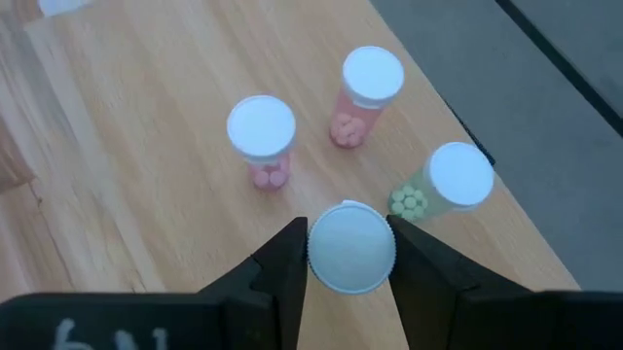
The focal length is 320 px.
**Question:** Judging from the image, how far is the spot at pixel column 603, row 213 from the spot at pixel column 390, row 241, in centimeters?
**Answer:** 160.5

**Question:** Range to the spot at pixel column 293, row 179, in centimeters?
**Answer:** 18.1

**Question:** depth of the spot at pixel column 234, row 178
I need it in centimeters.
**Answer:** 17.8

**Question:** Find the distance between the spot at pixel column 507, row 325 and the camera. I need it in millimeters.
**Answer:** 47

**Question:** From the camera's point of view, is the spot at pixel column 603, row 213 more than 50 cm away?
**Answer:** yep

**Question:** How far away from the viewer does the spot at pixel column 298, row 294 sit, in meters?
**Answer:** 0.087

